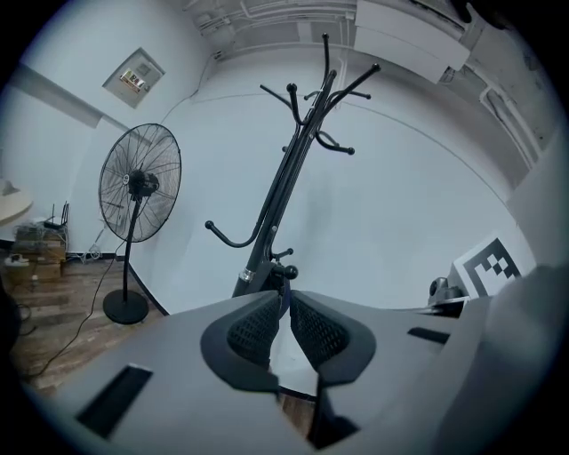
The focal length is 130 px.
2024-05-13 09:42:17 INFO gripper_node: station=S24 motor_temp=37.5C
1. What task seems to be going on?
The gripper seems to be approaching or working near the black coat rack, though the exact task isn't clear.
2. What distance separates the rack @ <285, 177> from the camera? I need it in cm. Leave out the unit.
32.2
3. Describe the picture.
A fisheye view from a gripper shows its two dark textured fingers in front of a black coat rack, with a standing fan and a few boxes in a white-walled room.
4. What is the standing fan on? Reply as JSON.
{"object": "standing fan", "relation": "on", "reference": "wooden floor"}
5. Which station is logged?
Station S24
